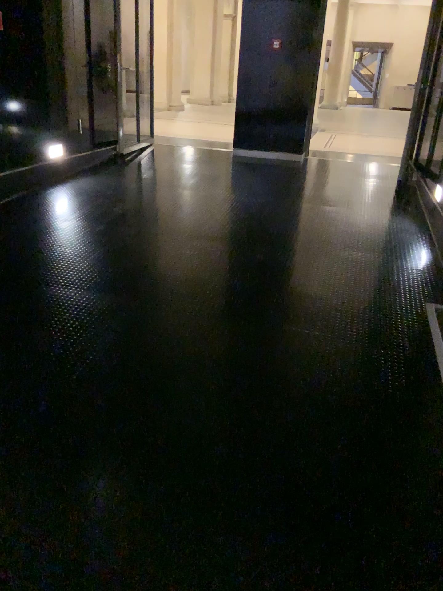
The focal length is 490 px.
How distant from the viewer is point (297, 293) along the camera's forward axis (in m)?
3.28

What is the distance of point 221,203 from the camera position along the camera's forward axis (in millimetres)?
4992

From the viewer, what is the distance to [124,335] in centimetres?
272

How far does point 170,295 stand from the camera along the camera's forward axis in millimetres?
3172

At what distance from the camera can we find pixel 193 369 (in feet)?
8.14

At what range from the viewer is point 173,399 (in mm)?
2258

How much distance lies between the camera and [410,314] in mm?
3062

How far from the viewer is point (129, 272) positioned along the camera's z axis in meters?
3.46

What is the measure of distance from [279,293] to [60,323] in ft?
4.58

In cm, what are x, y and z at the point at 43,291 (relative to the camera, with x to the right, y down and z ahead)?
(-113, 1, 315)

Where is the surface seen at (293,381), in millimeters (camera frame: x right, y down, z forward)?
(359, 455, 2432)

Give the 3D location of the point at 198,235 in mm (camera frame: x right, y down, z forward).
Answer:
(-188, -454, 4168)

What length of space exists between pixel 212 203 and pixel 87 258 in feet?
5.67

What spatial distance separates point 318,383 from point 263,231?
6.91 feet

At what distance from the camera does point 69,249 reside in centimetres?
383
